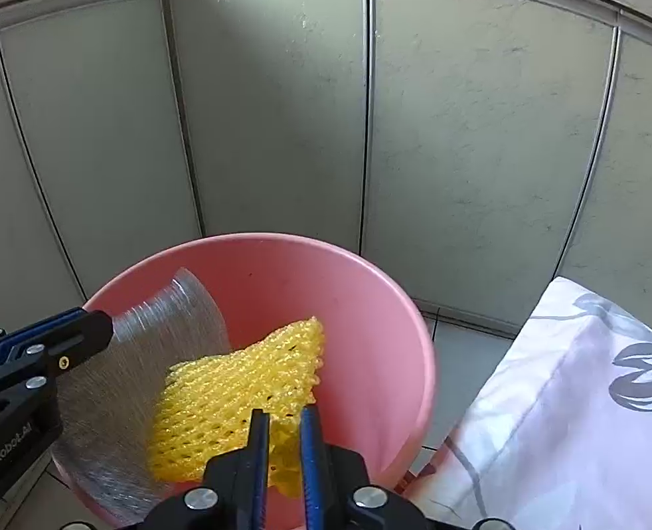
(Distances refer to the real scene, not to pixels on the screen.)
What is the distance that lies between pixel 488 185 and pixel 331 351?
49.3 centimetres

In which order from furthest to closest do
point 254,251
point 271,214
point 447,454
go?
point 271,214 → point 254,251 → point 447,454

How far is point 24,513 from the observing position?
1.575ft

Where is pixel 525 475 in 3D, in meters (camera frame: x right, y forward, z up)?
(0.100, 0.161, -0.097)

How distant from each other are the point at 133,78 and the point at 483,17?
58.3 cm

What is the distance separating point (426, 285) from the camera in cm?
83.7

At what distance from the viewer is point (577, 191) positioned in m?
0.61

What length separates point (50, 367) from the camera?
118mm

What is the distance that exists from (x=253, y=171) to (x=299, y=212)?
0.413 feet

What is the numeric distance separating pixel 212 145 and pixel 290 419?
777mm

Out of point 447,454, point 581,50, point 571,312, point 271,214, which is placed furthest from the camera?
point 271,214

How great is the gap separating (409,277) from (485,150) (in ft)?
1.04

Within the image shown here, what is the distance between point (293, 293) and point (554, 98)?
53.6cm

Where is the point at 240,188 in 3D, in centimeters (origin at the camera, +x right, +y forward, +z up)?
(-17.9, 84.6, 16.4)

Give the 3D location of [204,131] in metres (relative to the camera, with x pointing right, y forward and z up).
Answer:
(-0.242, 0.784, 0.281)

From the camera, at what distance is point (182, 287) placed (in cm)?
21.4

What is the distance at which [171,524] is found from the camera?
5.8cm

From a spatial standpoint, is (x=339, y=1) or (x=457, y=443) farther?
(x=339, y=1)

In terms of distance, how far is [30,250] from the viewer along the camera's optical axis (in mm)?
483

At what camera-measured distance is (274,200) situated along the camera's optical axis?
837 millimetres

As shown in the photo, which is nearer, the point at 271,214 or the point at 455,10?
the point at 455,10

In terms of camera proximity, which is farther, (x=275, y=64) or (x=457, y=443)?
(x=275, y=64)

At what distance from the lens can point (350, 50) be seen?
608 millimetres
